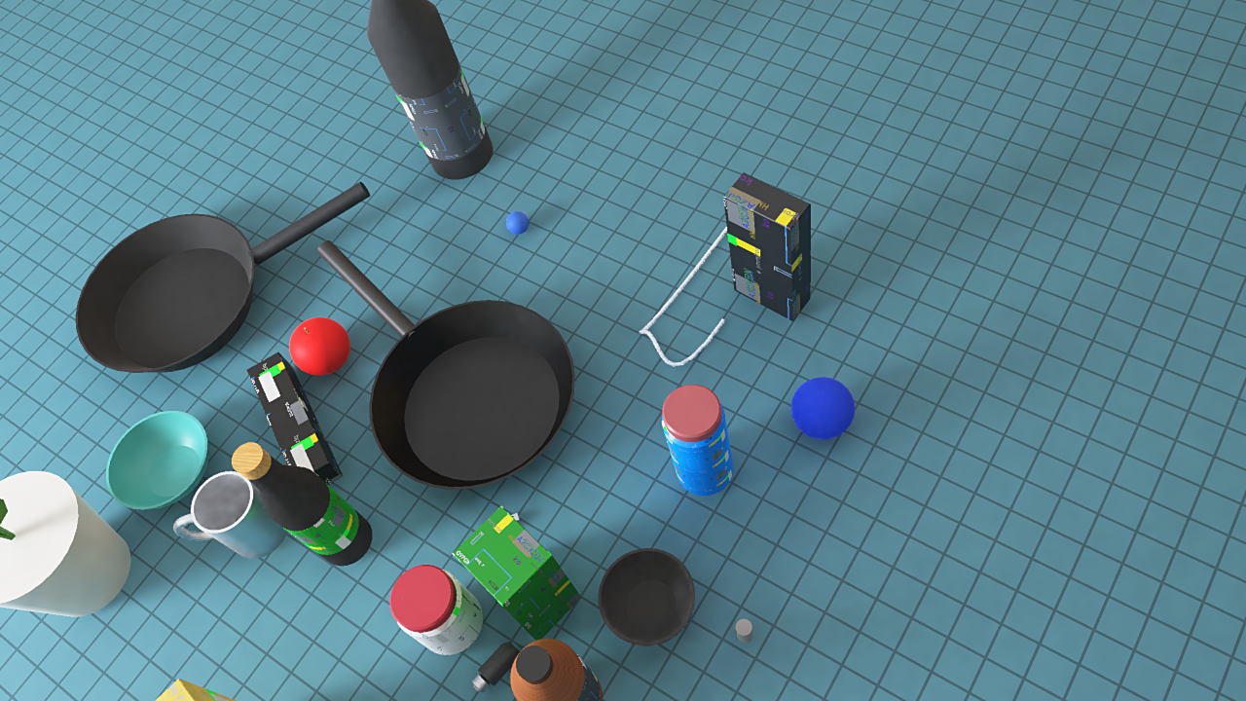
The physical width of the box near (769, 245) comes out to 9.2 centimeters.
The picture puts the box near (769, 245) at a depth of 106.1 centimeters.
A grasp on the jar near (436, 609) requires a jaw opening of about 6.7 centimeters.
Seen from the camera, of the jar near (436, 609) and the bowl near (158, 461) the further one is the bowl.
